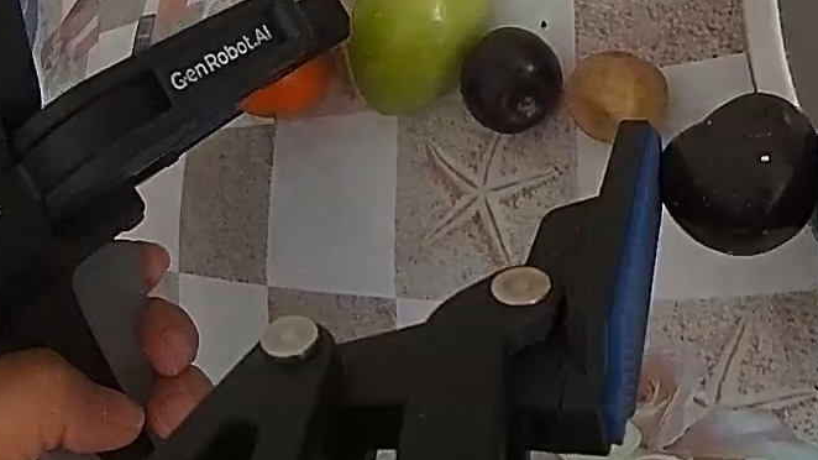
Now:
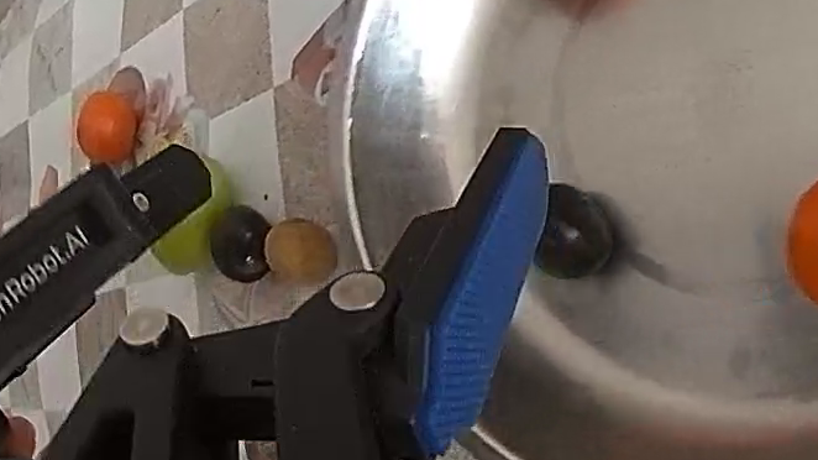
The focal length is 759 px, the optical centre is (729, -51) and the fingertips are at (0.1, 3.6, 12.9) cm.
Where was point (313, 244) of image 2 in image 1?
[649, 82]
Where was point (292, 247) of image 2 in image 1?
[626, 80]
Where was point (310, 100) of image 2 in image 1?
out of view
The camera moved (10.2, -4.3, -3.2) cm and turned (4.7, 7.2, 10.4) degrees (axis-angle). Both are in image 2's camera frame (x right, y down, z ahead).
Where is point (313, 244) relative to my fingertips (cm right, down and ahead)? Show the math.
In image 1: (649, 82)
Lens distortion: too large to triangulate
Depth by eye ≈ 20.8 cm
Right of the camera ≈ -13.6 cm
Down from the camera ≈ 9.7 cm
Offset = (right, down, depth) - fingertips = (-13.6, 9.7, 20.8) - (0.1, 3.6, 12.9) = (-13.7, 6.1, 7.9) cm
Would the fingertips close on that exact spot? no
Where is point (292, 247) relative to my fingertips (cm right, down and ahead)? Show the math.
In image 1: (626, 80)
Lens distortion: too large to triangulate
Depth by eye ≈ 20.2 cm
Right of the camera ≈ -14.1 cm
Down from the camera ≈ 9.6 cm
Offset = (right, down, depth) - fingertips = (-14.1, 9.6, 20.2) - (0.1, 3.6, 12.9) = (-14.2, 6.0, 7.3) cm
Would the fingertips close on that exact spot? no
